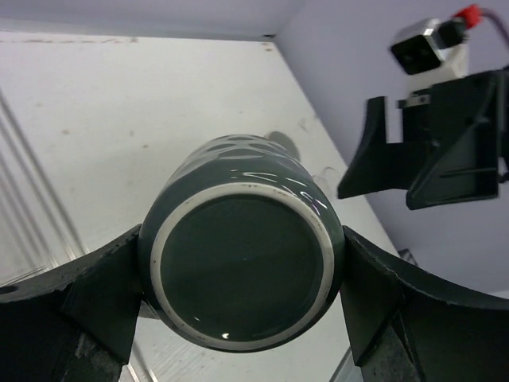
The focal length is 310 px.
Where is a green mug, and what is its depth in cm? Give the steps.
Location: (241, 243)
Edges: (170, 326), (311, 176)
Size in pixels = √((311 − 170)² + (326 − 176)²) = 206 px
Actual size ≈ 7.9 cm
Distance from the camera = focal length × actual size ÷ size in pixels = 310 × 7.9 ÷ 206 = 11.9 cm
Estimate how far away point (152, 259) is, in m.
0.112
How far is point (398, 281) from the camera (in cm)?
8.1
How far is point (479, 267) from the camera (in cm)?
79.1
